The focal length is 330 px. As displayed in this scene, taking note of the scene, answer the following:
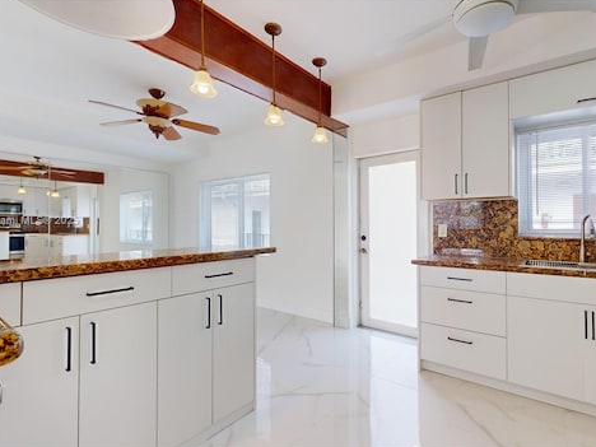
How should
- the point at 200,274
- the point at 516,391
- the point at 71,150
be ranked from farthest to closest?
the point at 71,150 → the point at 516,391 → the point at 200,274

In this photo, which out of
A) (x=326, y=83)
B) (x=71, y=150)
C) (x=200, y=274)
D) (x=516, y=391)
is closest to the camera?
(x=200, y=274)

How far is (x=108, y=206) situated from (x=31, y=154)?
1.85 meters

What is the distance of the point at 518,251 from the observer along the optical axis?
2631mm

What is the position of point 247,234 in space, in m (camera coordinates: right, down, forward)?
(-0.75, 0.18, 5.15)

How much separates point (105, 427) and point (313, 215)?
3017 mm

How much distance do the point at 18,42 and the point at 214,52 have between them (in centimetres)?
172

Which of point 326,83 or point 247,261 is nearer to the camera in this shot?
point 247,261

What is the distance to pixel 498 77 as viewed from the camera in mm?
2380

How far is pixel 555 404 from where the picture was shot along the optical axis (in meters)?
2.04

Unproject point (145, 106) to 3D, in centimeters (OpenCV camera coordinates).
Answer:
(-140, -110, 318)

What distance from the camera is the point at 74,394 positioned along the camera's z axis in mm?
1438

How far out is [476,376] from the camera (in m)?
2.36

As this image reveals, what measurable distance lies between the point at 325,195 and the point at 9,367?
3.19 m

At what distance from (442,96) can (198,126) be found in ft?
7.94

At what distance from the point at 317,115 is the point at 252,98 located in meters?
0.87

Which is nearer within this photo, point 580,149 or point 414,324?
point 580,149

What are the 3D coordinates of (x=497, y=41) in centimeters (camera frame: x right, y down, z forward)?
(150, -136, 232)

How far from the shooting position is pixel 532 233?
264cm

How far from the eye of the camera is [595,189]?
2.36 meters

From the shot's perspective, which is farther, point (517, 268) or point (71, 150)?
point (71, 150)

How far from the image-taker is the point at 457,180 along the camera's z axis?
2.65 metres

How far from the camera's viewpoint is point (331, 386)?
245cm
